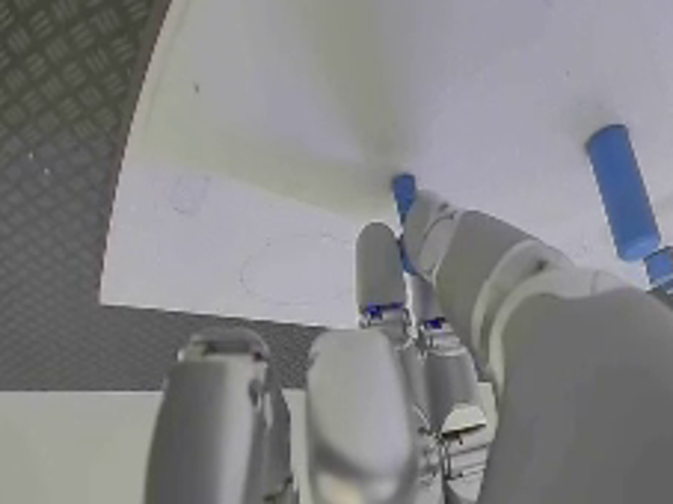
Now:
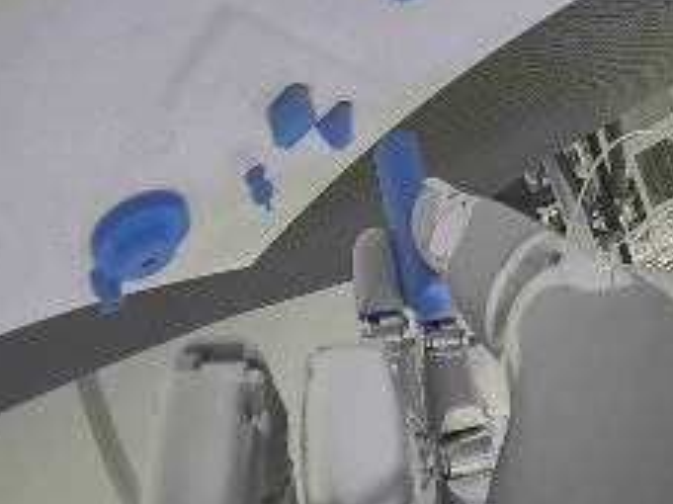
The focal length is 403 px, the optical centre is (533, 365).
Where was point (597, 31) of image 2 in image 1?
out of view
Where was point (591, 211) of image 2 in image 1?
out of view
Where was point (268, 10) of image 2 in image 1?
out of view
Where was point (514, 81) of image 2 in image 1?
out of view
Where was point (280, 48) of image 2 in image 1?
out of view
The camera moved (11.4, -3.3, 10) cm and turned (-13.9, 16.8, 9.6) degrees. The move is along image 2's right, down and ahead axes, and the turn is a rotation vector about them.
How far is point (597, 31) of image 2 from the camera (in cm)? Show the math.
In image 1: out of view, so can't triangulate
Depth ~ 27.5 cm
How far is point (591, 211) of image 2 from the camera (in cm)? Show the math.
In image 1: out of view, so can't triangulate
Depth ~ 79.5 cm
